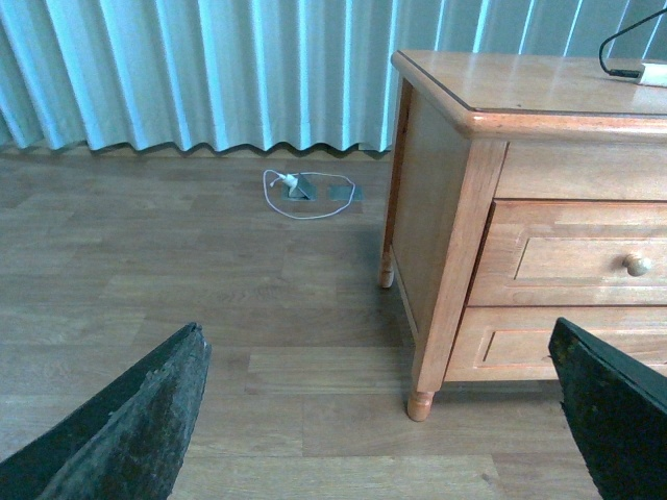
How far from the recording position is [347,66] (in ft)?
4.882

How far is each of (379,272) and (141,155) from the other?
1196 millimetres

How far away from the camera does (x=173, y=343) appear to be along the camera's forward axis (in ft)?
0.289

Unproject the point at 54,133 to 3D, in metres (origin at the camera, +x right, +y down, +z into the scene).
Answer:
(-1.070, -0.469, 1.581)

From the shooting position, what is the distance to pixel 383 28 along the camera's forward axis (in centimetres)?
143.4

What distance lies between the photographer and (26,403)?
701 millimetres

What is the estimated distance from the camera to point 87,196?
1.344 metres

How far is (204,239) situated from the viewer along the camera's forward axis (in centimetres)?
115.5

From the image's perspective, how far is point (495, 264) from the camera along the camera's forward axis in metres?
0.493

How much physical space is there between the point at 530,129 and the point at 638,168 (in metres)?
0.142

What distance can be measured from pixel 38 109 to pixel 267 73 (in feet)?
2.793

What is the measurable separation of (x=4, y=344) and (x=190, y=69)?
110.4cm

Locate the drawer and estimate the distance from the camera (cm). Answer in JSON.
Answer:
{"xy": [578, 255], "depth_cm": 49.1}

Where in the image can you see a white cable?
(290, 179)

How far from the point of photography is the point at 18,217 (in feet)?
3.991

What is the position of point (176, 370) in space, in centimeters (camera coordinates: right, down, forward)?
(-3.2, 2.3, 8.5)

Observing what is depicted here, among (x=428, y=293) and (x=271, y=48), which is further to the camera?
(x=271, y=48)

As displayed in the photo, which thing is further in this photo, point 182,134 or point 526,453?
point 182,134

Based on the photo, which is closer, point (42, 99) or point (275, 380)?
point (275, 380)
